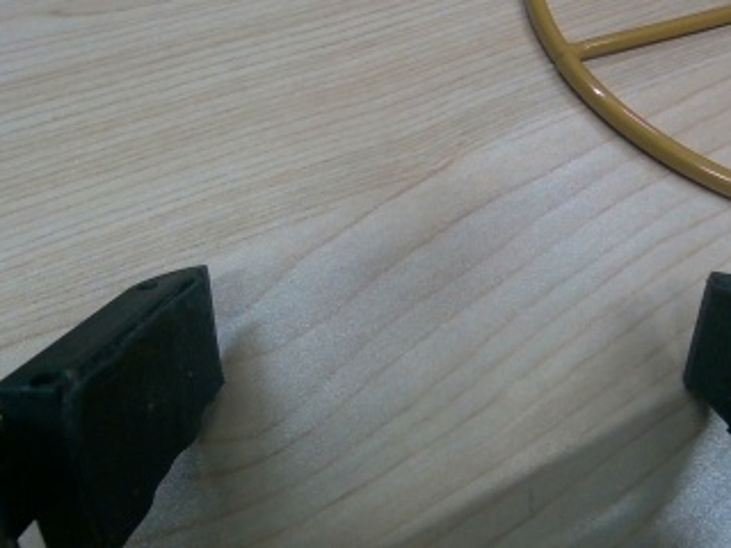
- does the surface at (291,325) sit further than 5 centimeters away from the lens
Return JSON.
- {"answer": true}
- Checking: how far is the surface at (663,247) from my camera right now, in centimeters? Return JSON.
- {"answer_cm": 11.5}
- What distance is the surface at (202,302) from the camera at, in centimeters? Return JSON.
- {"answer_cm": 8.6}
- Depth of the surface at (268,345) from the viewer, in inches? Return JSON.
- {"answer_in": 4.4}
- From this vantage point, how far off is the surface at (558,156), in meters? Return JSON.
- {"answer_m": 0.126}
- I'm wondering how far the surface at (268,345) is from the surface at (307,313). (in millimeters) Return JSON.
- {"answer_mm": 11}
